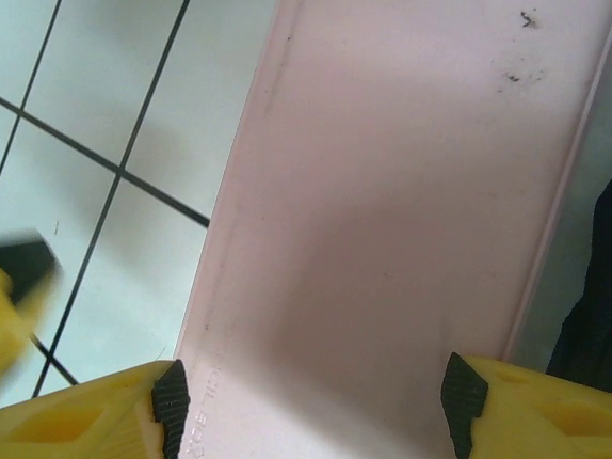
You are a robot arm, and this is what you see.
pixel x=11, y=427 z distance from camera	0.064 m
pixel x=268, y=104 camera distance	0.130 m
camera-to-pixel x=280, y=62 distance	0.129 m
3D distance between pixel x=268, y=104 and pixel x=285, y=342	0.072 m
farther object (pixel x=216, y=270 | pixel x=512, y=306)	pixel x=216, y=270
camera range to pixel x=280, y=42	0.129 m
